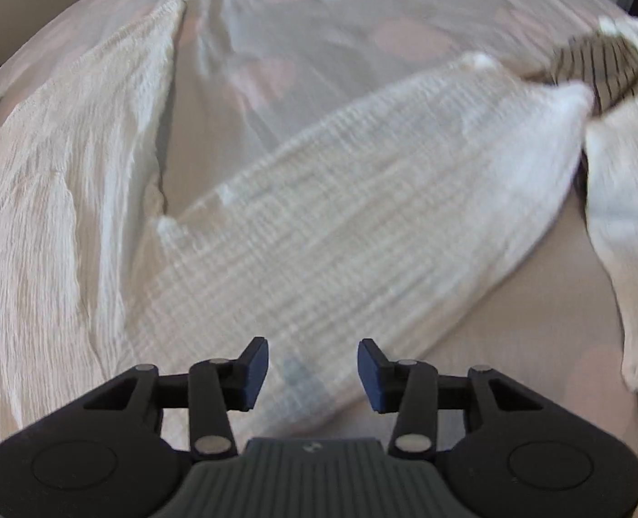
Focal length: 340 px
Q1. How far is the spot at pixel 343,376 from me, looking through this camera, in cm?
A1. 18cm

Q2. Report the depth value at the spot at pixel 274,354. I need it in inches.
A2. 8in

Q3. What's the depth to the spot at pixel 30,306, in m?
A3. 0.23m

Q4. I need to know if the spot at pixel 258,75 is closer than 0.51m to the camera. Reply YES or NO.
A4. YES

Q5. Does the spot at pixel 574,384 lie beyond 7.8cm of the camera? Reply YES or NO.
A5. YES

